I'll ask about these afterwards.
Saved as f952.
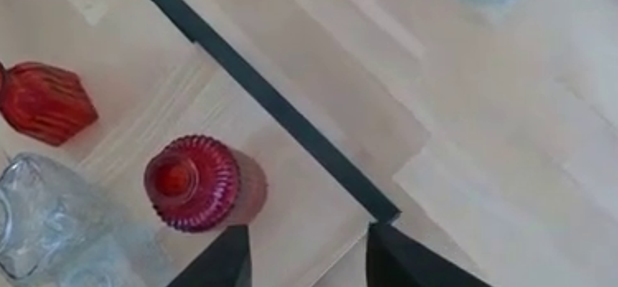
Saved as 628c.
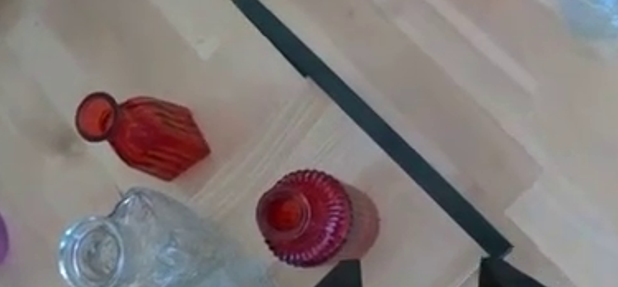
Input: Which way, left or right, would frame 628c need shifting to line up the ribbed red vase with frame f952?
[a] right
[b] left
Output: [b] left
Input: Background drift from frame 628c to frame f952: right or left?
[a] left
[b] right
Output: [a] left
